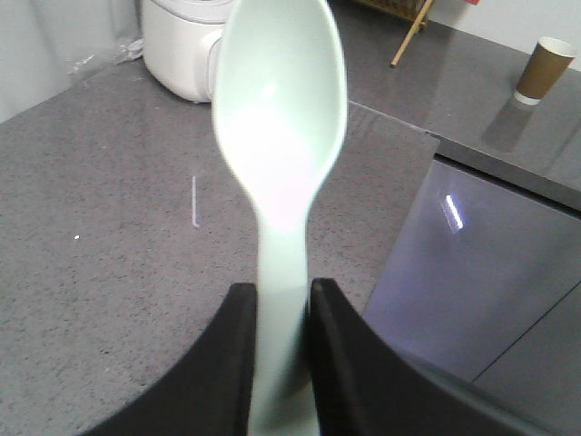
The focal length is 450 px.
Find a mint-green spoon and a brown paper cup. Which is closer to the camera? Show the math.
Mint-green spoon: pixel (281, 118), depth ≈ 15.9 cm
Brown paper cup: pixel (549, 68), depth ≈ 95.8 cm
Depths: 15.9 < 95.8
Answer: mint-green spoon
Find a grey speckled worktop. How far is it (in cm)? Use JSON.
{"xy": [100, 272], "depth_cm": 55.0}
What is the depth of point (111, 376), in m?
0.462
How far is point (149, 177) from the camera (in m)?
0.687
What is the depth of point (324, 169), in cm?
14.7
